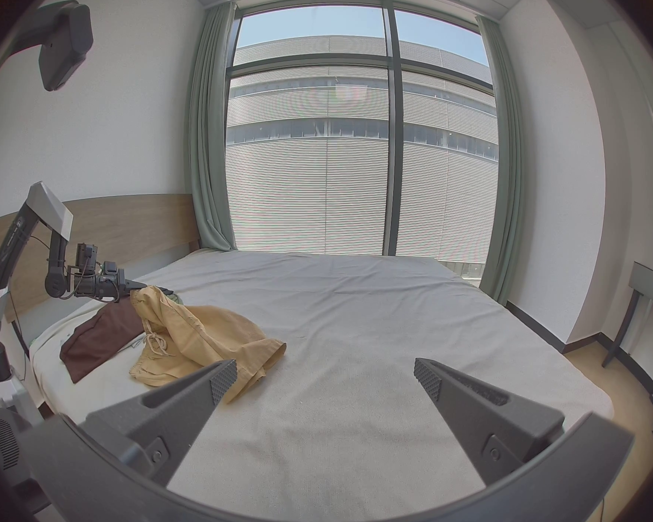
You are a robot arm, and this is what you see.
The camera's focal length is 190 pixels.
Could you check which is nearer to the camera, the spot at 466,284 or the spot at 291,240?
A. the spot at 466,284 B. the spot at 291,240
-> A
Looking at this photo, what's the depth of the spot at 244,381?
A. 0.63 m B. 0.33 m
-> B
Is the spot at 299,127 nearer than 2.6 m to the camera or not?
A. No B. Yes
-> B
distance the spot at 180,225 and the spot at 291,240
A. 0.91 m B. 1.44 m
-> A
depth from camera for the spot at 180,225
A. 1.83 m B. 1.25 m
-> B
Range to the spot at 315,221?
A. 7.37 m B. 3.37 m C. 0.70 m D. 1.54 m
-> D
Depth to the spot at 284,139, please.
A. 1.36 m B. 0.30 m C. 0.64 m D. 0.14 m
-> A
